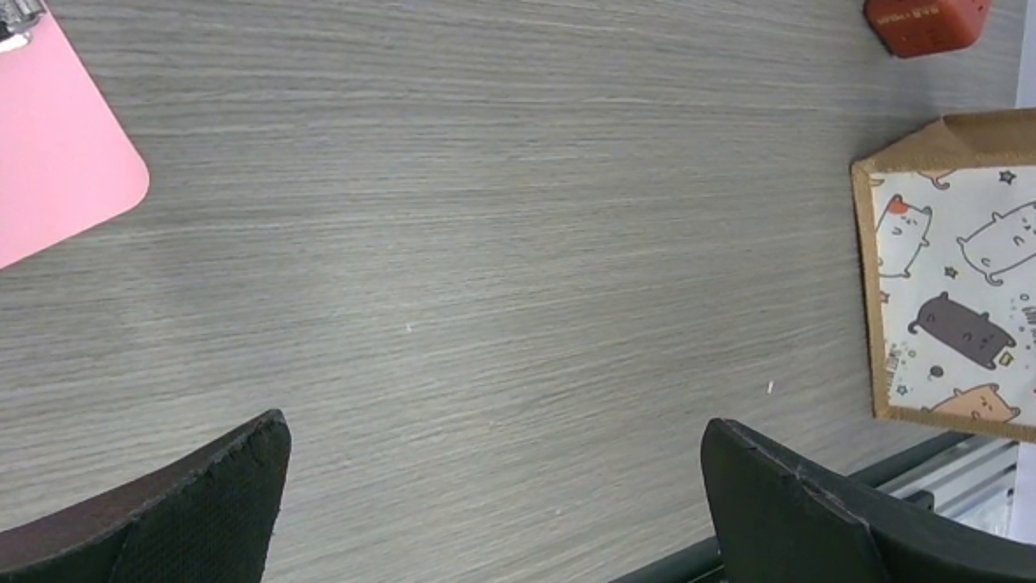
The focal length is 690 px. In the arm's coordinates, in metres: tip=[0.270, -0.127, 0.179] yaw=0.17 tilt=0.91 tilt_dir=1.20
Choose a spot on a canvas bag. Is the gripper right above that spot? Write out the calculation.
Canvas bag: at (964, 202)
Spot straight below the gripper: (279, 335)
Gap right in the picture ≈ 0.431 m
Gap up in the picture ≈ 0.068 m
Picture right, in the arm's axes = (cos(yaw), sin(yaw)) = (cos(0.17), sin(0.17)) = (0.986, 0.169)
Picture up, in the arm's axes = (-sin(yaw), cos(yaw)) = (-0.169, 0.986)
Move = gap right × picture right + gap up × picture up = 0.431 × (0.986, 0.169) + 0.068 × (-0.169, 0.986) = (0.413, 0.140) m
Target = tip + move = (0.270, -0.127) + (0.413, 0.140) = (0.683, 0.013) m
Distance to move = √(0.413² + 0.140²) = 0.436 m
Lined up (within 0.02 m)? 0.436 ≥ 0.02, so no
